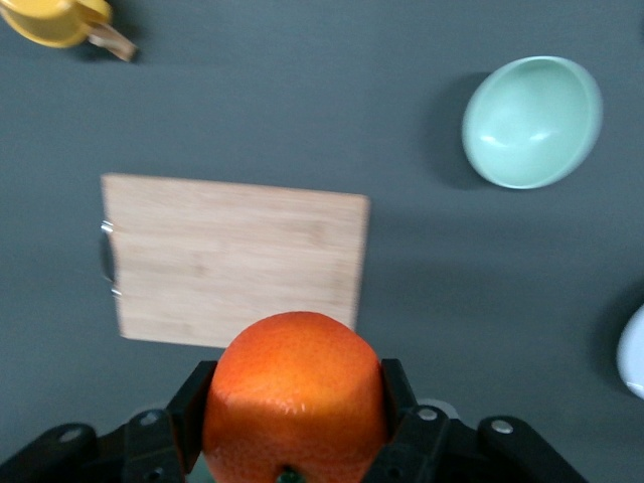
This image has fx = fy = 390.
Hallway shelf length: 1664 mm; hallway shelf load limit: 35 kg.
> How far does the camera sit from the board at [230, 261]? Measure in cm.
approx. 51.6 cm
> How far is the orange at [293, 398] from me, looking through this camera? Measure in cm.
approx. 11.8 cm
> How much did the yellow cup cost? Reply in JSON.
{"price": null, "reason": "can't tell from the photo"}
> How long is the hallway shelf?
1664 mm
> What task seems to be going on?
A gripper seems to be picking up or moving a piece of orange fruit.
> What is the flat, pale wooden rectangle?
It looks like a wooden cutting board with a metal handle.
